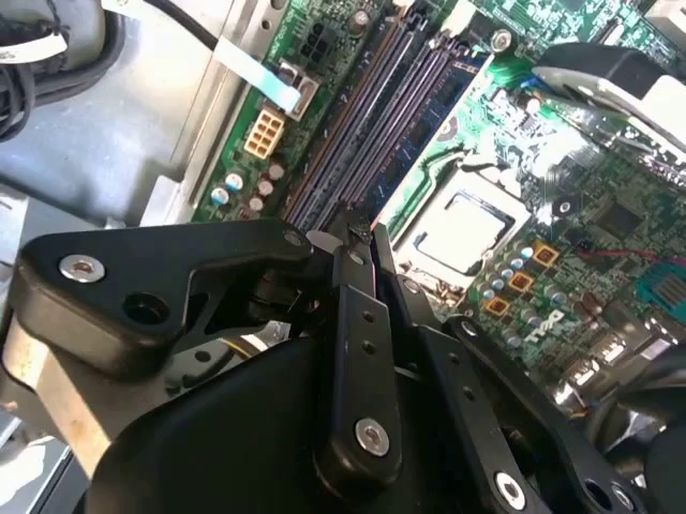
Question: 10cm — is point (89,156) closer than that to the camera?
Answer: No.

Question: Point (41,118) is how far from the camera? Answer in cm. Answer in a sentence.
Answer: From where the picture was taken, point (41,118) is about 19.6cm away.

Question: How distant is point (41,108) from point (401,155)? Answer in cm. Answer in a sentence.
Answer: Point (401,155) and point (41,108) sit about 16.7cm from each other.

Question: i need the depth for point (401,155)
Answer in cm. Answer in a sentence.
Answer: From the viewpoint of this photo, point (401,155) is 17.3cm away.

Question: Find the distance between point (89,156) and point (614,396). Answer in cm. Answer in a sentence.
Answer: The vector from point (89,156) to point (614,396) has a length of 28.2cm.

Question: How far is point (264,70) from point (504,245)? Answer in cm. Answer in a sentence.
Answer: A straight line from point (264,70) to point (504,245) would be 14.0cm long.

